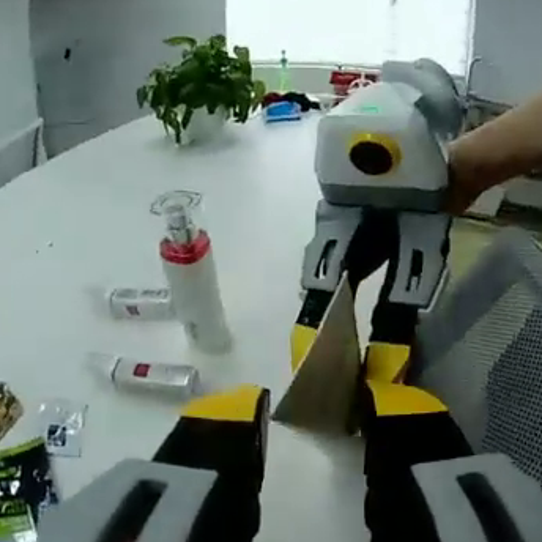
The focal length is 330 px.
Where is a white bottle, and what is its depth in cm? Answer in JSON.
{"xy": [185, 249], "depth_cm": 26.3}
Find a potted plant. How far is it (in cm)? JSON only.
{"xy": [202, 92], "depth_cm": 83.6}
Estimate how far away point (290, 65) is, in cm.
220.0
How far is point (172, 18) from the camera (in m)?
2.135
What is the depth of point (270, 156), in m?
0.844
